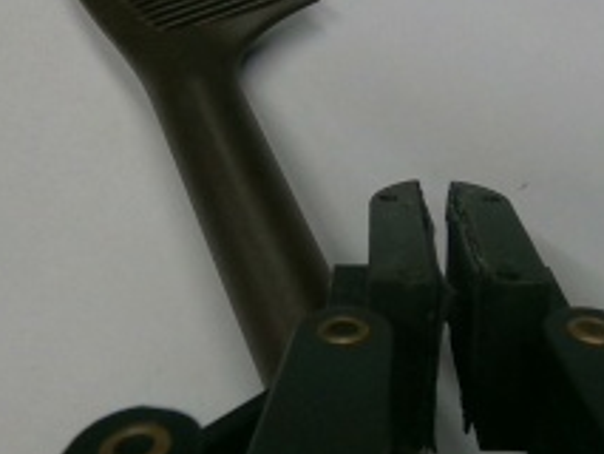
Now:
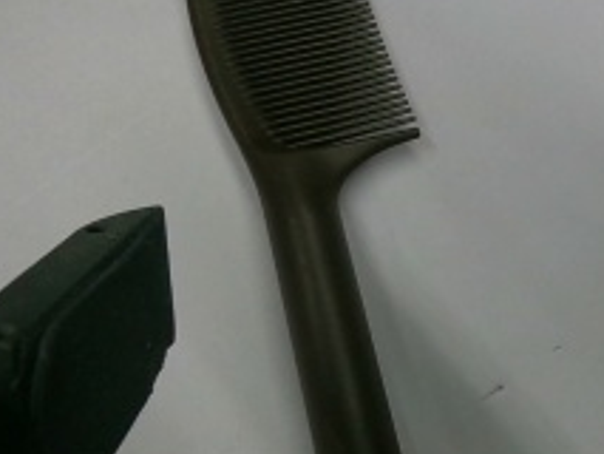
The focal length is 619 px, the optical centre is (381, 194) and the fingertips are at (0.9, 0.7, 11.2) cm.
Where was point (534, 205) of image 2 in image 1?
[461, 48]
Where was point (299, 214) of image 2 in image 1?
[188, 82]
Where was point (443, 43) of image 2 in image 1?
out of view
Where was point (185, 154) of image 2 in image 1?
[60, 76]
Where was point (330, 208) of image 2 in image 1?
[226, 78]
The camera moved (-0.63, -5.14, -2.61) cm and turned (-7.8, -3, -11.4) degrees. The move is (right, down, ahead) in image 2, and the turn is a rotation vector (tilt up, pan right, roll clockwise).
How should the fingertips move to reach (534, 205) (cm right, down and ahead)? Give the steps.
In image 1: (461, 48)
Lens distortion: small
Without the rotation = (461, 48) rotated by (7.8, 3, 11.4) degrees = (535, -22)
Shift in y = -22 - 205 = -227 px
Pixels from centre = -22 - 194 = -216 px
Depth = (focal length * move down - pixels from centre * move ahead) / shift = (619 * (-5.14) - (-216) * (-2.61)) / (-227) = (-3181.66 - 563.76) / (-227) = -3745.42 / (-227) = 16.5 cm
Right of the camera = (x - centre x) * depth / focal length = (534 - 381) * 16.5 / 619 = 4.1 cm
Down from the camera = (y - centre y) * depth / focal length = (205 - 194) * 16.5 / 619 = 0.3 cm
Offset = (right, down, depth) - fingertips = (4.1, 0.3, 16.5) - (0.9, 0.7, 11.2) = (3.2, -0.4, 5.3) cm
Between the fingers? no
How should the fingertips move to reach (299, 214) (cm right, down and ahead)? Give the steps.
In image 1: (188, 82)
Lens distortion: small
Without the rotation = (188, 82) rotated by (7.8, 3, 11.4) degrees = (251, -39)
Shift in y = -39 - 214 = -253 px
Pixels from centre = -39 - 194 = -233 px
Depth = (focal length * move down - pixels from centre * move ahead) / shift = (619 * (-5.14) - (-233) * (-2.61)) / (-253) = (-3181.66 - 608.13) / (-253) = -3789.79 / (-253) = 15.0 cm
Right of the camera = (x - centre x) * depth / focal length = (299 - 381) * 15.0 / 619 = -2.0 cm
Down from the camera = (y - centre y) * depth / focal length = (214 - 194) * 15.0 / 619 = 0.5 cm
Offset = (right, down, depth) - fingertips = (-2.0, 0.5, 15.0) - (0.9, 0.7, 11.2) = (-2.9, -0.2, 3.8) cm
Between the fingers? no
